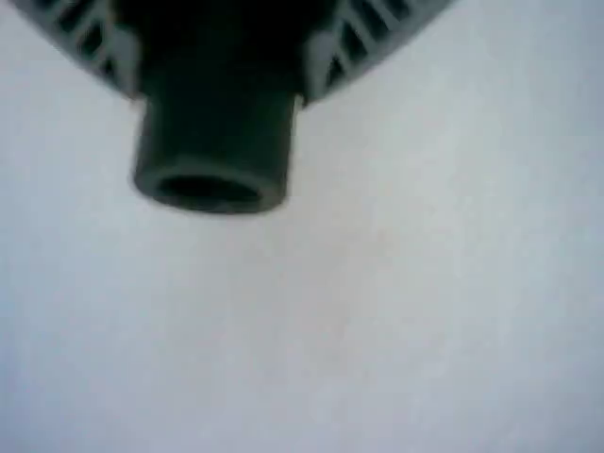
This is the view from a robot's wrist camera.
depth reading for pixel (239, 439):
0.22 m
